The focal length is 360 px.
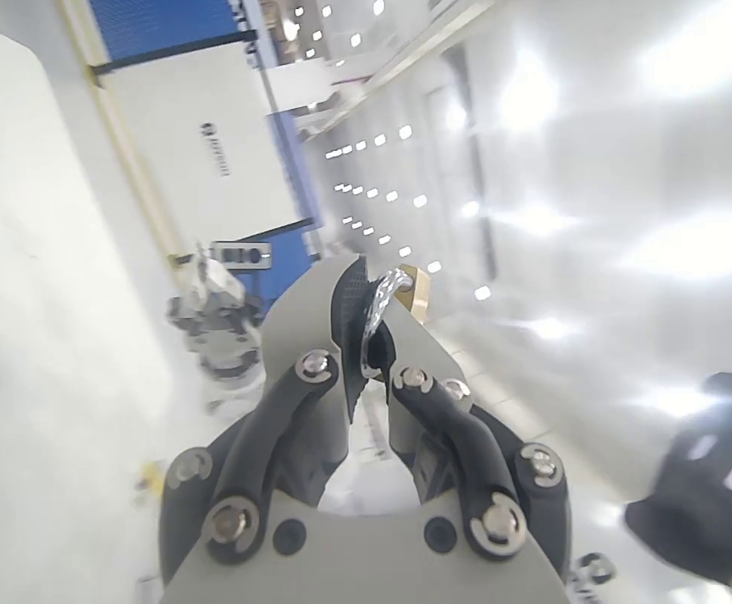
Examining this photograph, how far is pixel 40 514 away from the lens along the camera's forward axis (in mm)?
309

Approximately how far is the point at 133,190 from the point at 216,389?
292.7 centimetres

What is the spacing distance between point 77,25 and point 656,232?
438.6 centimetres

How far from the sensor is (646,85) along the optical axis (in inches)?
90.67

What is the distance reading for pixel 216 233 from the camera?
2.957 metres

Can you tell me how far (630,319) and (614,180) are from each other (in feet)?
3.899

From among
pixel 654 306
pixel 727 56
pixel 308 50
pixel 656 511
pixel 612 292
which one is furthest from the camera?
pixel 308 50

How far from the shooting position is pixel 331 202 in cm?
727.8

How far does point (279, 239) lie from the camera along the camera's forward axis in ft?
10.117

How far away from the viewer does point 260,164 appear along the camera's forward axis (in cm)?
283.8

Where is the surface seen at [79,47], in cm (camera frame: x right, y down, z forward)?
(-197.2, -173.8, 231.5)

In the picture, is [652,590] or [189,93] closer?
[652,590]

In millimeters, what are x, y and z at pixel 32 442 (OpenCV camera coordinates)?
(-309, 130, 327)

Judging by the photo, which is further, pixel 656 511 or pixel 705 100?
pixel 705 100

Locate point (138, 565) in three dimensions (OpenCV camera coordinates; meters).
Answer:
(-0.273, 0.316, 0.428)

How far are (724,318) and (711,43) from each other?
178.9 centimetres

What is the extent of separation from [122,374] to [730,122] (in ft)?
10.442

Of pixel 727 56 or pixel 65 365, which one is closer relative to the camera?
pixel 65 365

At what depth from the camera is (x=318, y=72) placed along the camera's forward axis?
547.4 centimetres

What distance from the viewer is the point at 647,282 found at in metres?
2.755

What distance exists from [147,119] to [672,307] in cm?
420.1

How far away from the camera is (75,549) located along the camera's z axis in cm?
33.6

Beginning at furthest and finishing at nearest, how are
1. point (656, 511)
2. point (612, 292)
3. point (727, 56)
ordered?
1. point (612, 292)
2. point (727, 56)
3. point (656, 511)
